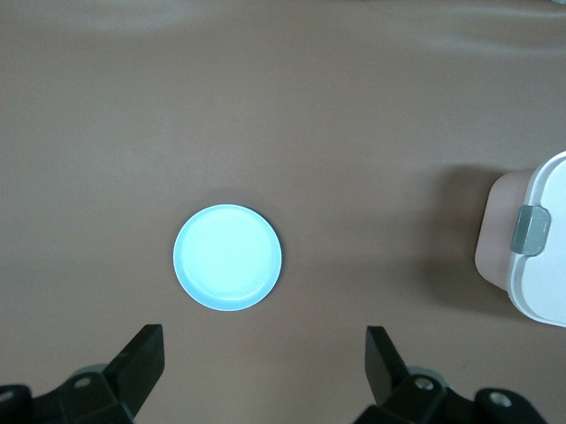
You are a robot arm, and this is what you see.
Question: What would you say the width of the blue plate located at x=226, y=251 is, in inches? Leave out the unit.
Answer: 7.3

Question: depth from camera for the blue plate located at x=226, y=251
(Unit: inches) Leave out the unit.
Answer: 23.7

